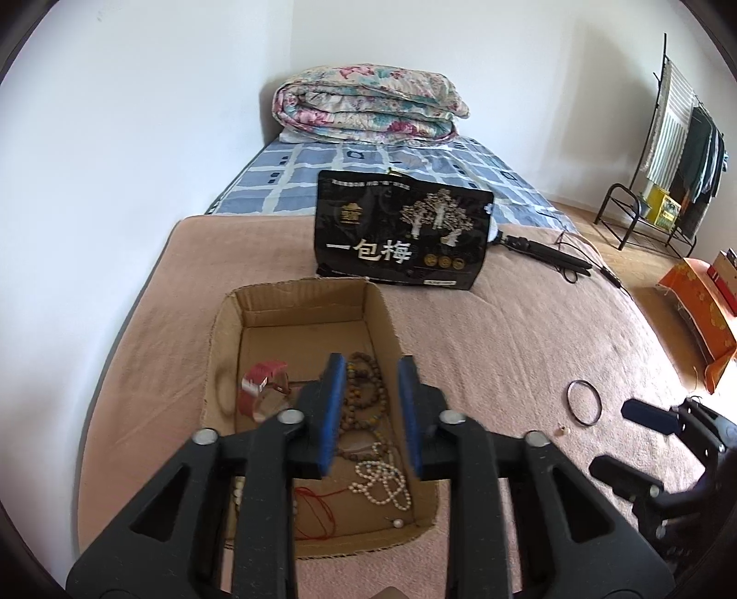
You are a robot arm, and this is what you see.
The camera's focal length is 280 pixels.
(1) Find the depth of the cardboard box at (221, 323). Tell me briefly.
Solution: The camera is 10.4in from the cardboard box at (221, 323).
